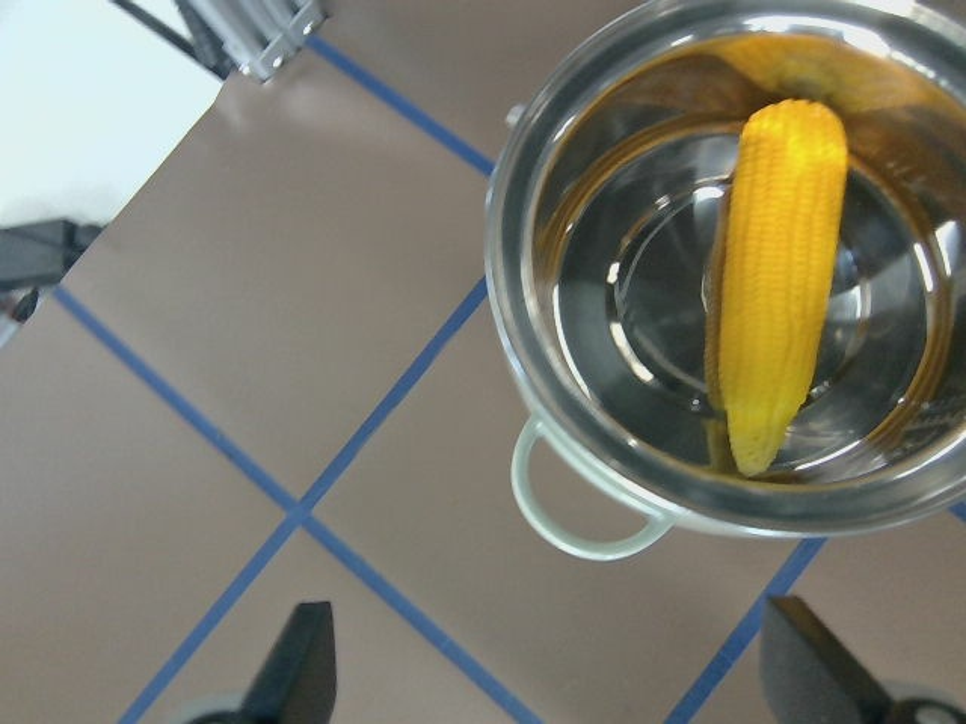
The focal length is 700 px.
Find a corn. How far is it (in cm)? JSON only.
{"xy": [793, 151], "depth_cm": 31.9}
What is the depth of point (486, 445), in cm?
41.4
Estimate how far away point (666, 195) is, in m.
0.376
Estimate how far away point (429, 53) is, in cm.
46.5
